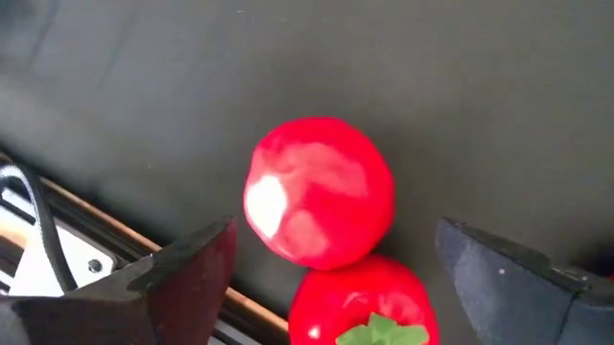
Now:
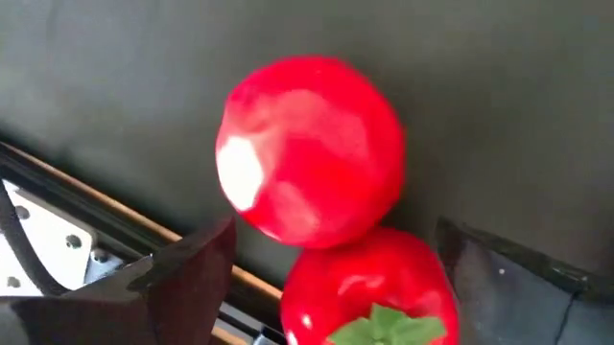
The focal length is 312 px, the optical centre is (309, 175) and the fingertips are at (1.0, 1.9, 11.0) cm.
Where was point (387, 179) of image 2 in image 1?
[381, 214]
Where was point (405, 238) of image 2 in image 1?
[394, 262]
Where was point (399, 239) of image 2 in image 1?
[389, 263]
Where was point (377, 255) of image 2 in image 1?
[371, 275]
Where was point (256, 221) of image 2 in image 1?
[277, 242]
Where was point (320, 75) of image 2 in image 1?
[335, 132]
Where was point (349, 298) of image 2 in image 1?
[352, 308]
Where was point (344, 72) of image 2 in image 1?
[352, 130]
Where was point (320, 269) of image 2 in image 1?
[325, 286]
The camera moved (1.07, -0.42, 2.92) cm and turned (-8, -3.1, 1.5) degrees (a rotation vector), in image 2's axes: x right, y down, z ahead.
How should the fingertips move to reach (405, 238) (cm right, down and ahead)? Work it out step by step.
In image 1: (394, 262)
Lens distortion: small
Corrected for the turn = (394, 262) rotated by (8, 3.1, -1.5) degrees = (411, 215)
Disparity in y = 215 − 238 = -23 px
Pixels from centre = 215 − 175 = 40 px
Depth = (focal length × move down − pixels from centre × move ahead) ÷ disparity = (312 × (-0.42) − 40 × 2.92) ÷ (-23) = (-131.04 − 116.8) ÷ (-23) = -247.84 ÷ (-23) = 10.8 cm
Right of the camera = (x − centre x) × depth ÷ focal length = (405 − 309) × 10.8 ÷ 312 = 3.3 cm
Down from the camera = (y − centre y) × depth ÷ focal length = (238 − 175) × 10.8 ÷ 312 = 2.2 cm
Offset = (right, down, depth) − fingertips = (3.3, 2.2, 10.8) − (1.0, 1.9, 11.0) = (2.3, 0.3, -0.2) cm
Between the fingers? maybe
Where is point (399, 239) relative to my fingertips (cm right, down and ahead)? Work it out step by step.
In image 1: (389, 263)
Lens distortion: small
Corrected for the turn = (389, 263) rotated by (8, 3.1, -1.5) degrees = (406, 216)
Disparity in y = 216 − 239 = -23 px
Pixels from centre = 216 − 175 = 41 px
Depth = (focal length × move down − pixels from centre × move ahead) ÷ disparity = (312 × (-0.42) − 41 × 2.92) ÷ (-23) = (-131.04 − 119.72) ÷ (-23) = -250.76 ÷ (-23) = 10.9 cm
Right of the camera = (x − centre x) × depth ÷ focal length = (399 − 309) × 10.9 ÷ 312 = 3.1 cm
Down from the camera = (y − centre y) × depth ÷ focal length = (239 − 175) × 10.9 ÷ 312 = 2.2 cm
Offset = (right, down, depth) − fingertips = (3.1, 2.2, 10.9) − (1.0, 1.9, 11.0) = (2.1, 0.3, -0.1) cm
Between the fingers? maybe
